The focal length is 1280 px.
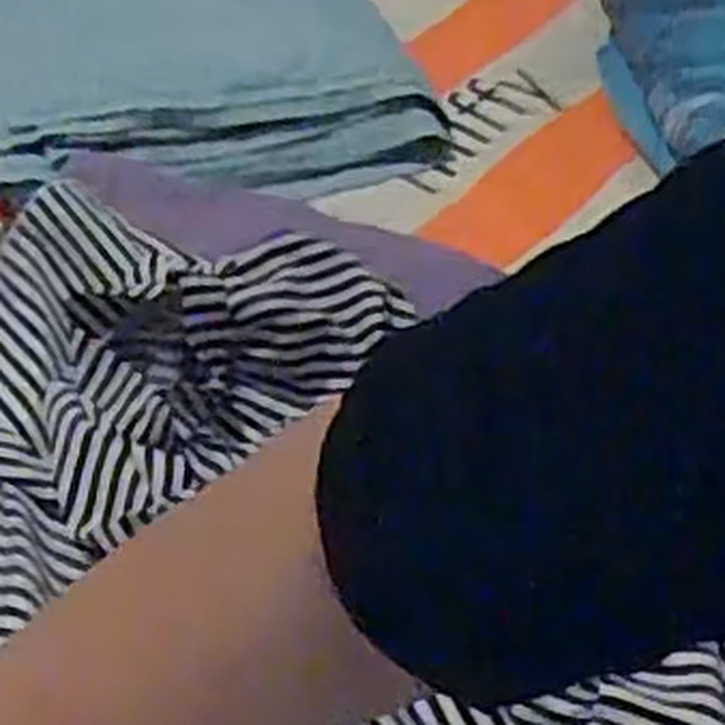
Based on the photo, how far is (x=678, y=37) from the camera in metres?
0.808

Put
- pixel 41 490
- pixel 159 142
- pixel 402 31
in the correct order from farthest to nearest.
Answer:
1. pixel 402 31
2. pixel 159 142
3. pixel 41 490

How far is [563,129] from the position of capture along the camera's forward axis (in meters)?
0.862

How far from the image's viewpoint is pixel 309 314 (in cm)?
60.5

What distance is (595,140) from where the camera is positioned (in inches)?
34.12

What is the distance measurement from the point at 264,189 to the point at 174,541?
506 millimetres

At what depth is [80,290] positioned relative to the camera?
2.008 feet

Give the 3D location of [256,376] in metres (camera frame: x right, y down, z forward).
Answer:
(-0.050, 0.006, 0.600)

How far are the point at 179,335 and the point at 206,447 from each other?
0.177 feet

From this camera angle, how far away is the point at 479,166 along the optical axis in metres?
0.859

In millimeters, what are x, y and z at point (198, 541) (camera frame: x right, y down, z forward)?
(-45, 49, 347)

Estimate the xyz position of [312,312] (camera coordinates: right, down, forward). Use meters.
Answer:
(-0.024, -0.024, 0.605)

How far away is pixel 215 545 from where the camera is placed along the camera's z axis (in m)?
0.346

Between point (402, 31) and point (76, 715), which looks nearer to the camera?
point (76, 715)

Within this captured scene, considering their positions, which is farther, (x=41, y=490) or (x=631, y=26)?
(x=631, y=26)

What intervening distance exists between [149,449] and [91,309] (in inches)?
3.32

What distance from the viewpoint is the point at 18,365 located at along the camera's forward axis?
0.606m

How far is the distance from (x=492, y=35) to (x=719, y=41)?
0.299 metres

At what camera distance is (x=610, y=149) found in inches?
33.99

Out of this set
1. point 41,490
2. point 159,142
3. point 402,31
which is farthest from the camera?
point 402,31

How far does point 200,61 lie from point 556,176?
24.6cm

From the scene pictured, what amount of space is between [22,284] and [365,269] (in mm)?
171

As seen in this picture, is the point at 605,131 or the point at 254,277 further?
the point at 605,131
